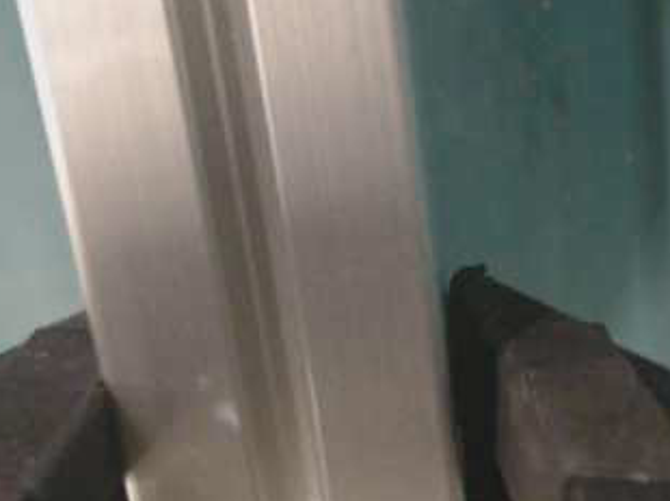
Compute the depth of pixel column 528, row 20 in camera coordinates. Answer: 19.3 cm
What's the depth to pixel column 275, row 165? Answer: 11.7 cm
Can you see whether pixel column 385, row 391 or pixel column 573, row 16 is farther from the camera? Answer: pixel column 573, row 16
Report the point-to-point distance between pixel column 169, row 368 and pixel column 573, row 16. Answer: 9.4 cm
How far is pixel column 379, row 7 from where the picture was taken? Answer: 11.2 cm
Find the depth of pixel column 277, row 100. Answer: 11.5 cm
